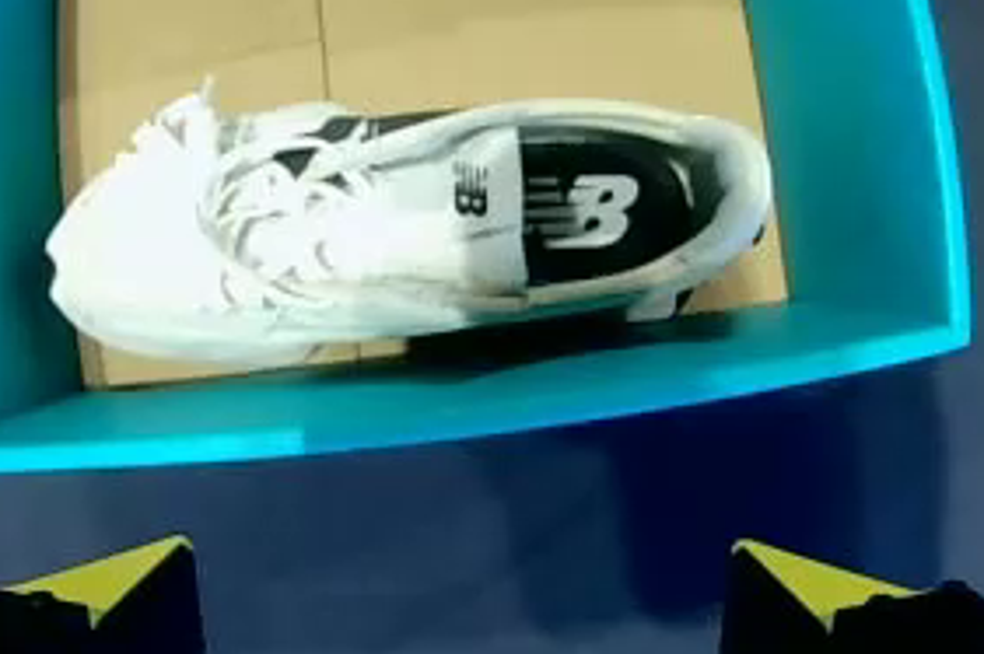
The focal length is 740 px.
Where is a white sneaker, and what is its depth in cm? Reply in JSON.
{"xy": [418, 229], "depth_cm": 23.7}
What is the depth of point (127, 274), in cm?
26.3
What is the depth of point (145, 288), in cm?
26.2
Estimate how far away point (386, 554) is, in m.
0.345
